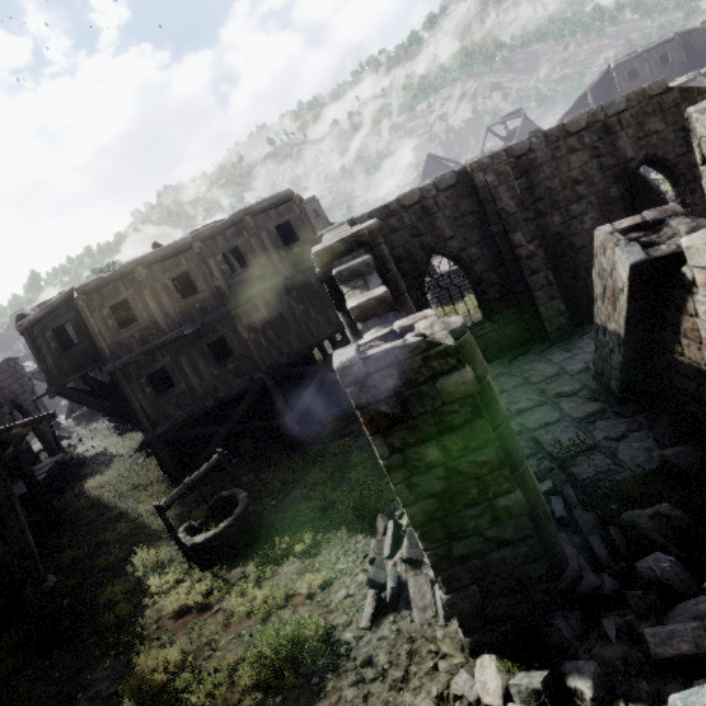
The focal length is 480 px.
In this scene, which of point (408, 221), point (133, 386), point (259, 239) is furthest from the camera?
point (259, 239)

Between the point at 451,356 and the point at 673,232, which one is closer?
the point at 451,356

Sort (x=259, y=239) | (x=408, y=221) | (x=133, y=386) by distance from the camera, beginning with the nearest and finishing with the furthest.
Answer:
(x=408, y=221) < (x=133, y=386) < (x=259, y=239)

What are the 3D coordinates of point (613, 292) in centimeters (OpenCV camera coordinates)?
(483, -117, 945)

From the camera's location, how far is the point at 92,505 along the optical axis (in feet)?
60.4

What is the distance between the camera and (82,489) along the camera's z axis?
20.6m

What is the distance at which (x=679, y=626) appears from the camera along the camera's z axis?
5.38m

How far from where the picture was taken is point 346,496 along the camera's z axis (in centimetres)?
1231

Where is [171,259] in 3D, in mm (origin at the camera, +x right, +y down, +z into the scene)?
(-6672, -3461, 17037)

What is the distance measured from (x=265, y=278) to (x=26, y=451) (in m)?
16.7

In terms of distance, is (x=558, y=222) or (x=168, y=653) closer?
(x=168, y=653)

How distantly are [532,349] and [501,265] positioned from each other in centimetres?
282

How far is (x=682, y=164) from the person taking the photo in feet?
49.1

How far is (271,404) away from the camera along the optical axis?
21.1 meters

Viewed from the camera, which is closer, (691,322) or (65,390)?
(691,322)

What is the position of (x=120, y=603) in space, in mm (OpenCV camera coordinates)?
(-5203, 5546, 10779)

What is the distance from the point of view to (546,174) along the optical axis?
48.5 feet

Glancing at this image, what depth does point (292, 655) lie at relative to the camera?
7.84m

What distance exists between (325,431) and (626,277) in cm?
1351

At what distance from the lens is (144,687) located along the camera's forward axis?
25.9 ft

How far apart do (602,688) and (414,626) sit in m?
2.97

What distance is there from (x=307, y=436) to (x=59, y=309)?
1085 cm

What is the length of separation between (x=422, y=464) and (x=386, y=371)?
1.22 metres
